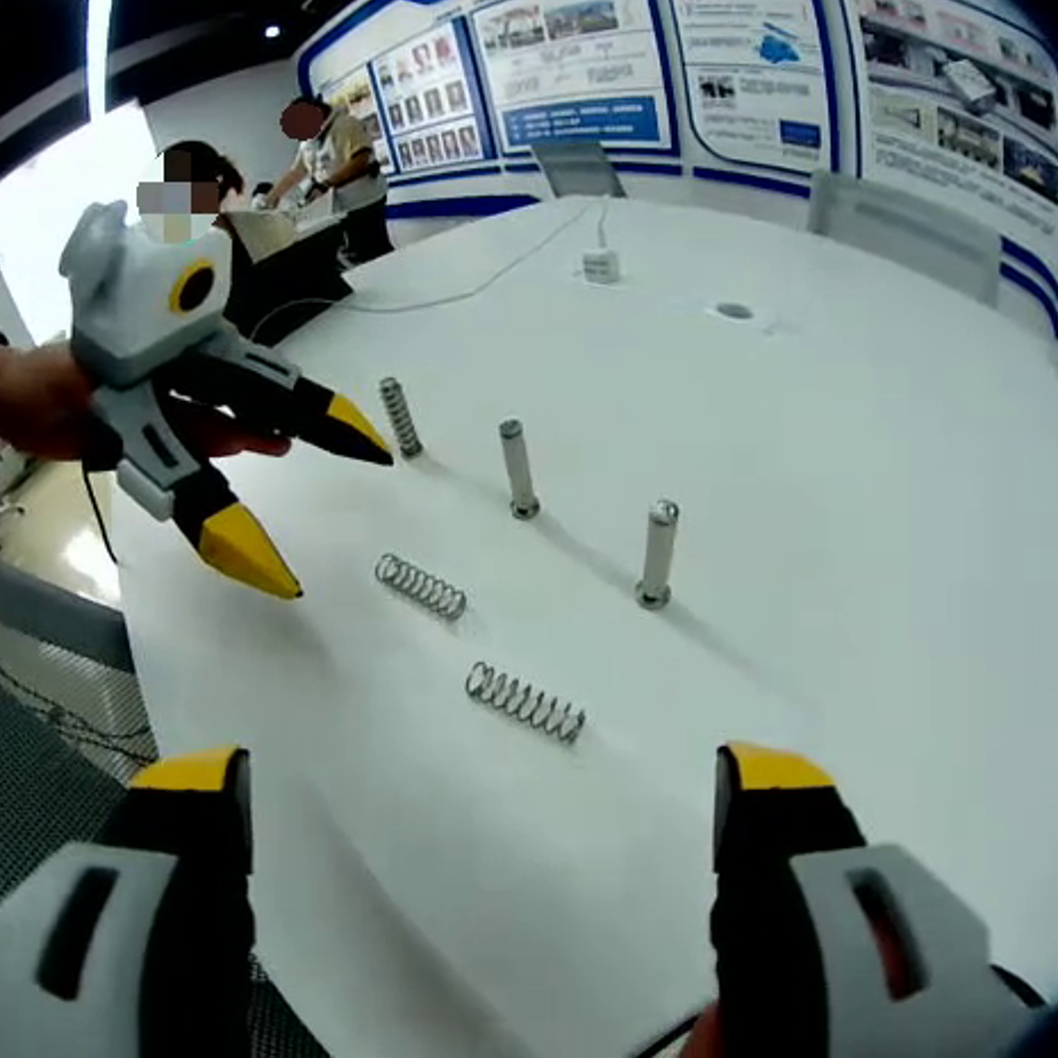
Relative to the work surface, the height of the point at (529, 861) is 0.0 centimetres.
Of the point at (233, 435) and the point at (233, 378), the point at (233, 435) is lower.
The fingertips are 5.8 centimetres off the work surface.
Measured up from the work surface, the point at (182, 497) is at 10.3 centimetres.
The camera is 19.1 centimetres above the work surface.
